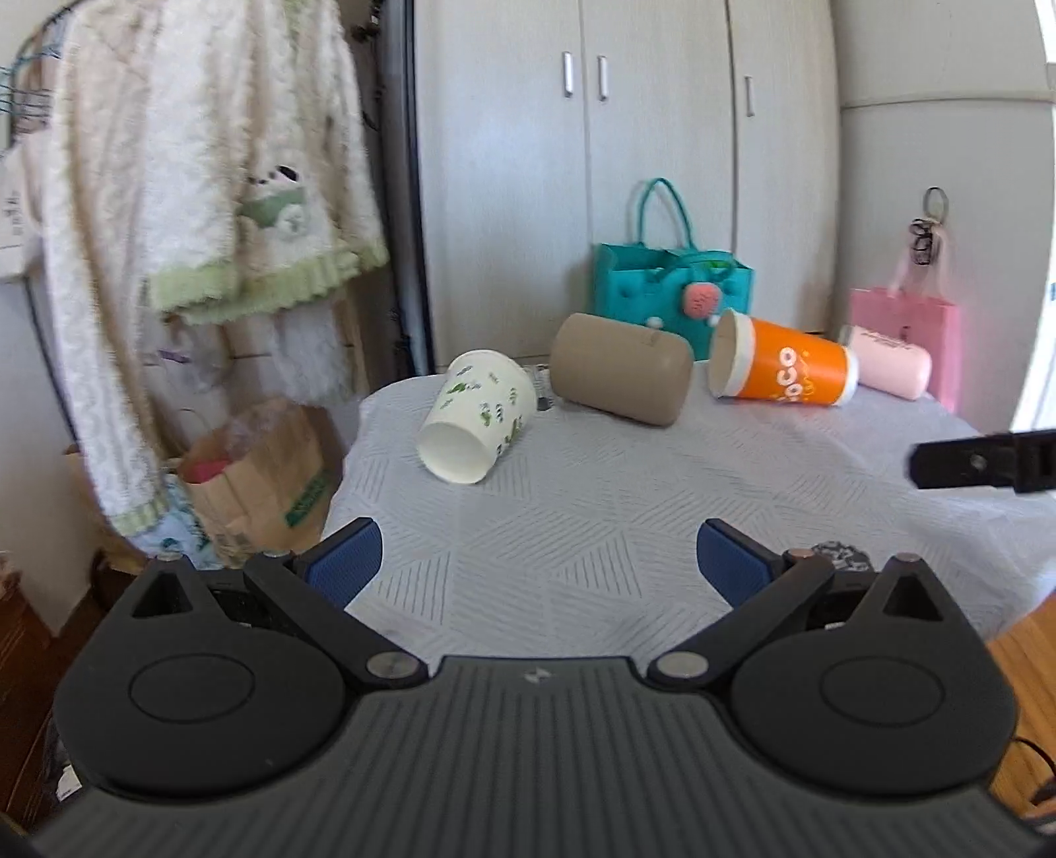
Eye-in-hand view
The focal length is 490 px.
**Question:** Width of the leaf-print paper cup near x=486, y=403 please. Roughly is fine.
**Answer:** 6 centimetres

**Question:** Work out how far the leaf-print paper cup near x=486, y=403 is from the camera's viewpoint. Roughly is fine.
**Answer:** 32 centimetres

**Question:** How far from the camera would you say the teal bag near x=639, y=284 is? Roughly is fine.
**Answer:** 81 centimetres

